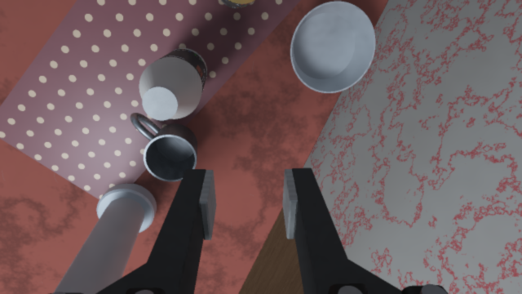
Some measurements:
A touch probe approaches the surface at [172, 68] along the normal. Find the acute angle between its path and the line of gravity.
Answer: 64°.
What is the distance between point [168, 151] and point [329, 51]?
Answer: 0.292 meters.
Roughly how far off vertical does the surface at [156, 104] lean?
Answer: 90°.
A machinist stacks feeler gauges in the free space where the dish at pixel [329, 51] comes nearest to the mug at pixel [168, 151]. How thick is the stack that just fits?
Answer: 0.175 meters.
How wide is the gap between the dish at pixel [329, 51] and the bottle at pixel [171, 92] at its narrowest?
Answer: 0.116 meters.
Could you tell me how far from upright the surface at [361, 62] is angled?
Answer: 15°.
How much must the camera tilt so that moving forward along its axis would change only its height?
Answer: 24°.
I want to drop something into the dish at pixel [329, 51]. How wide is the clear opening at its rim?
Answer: 0.115 meters.
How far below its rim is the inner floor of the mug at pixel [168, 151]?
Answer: 0.057 meters.
